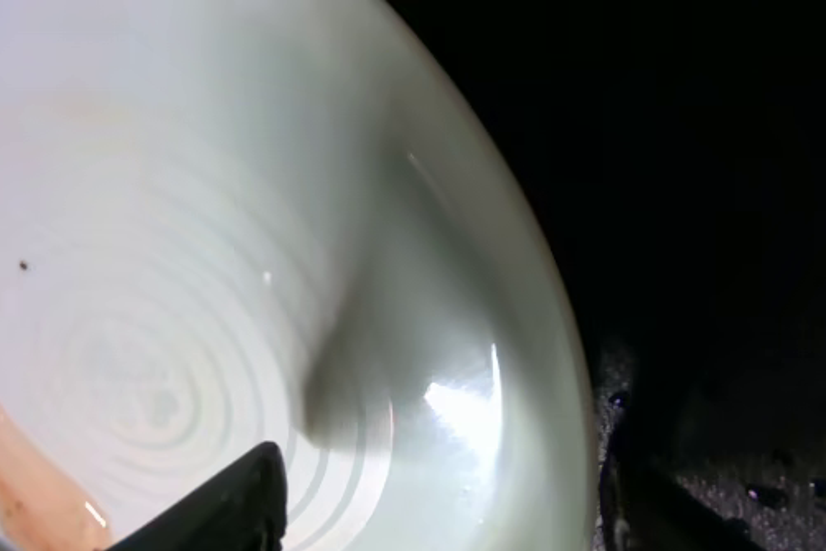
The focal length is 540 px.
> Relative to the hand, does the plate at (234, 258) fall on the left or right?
left
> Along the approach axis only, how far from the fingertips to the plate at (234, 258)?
about 1.5 centimeters
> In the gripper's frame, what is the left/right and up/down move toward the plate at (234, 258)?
left: 3.5 centimeters, then up: 3.8 centimeters
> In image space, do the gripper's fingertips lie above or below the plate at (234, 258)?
below
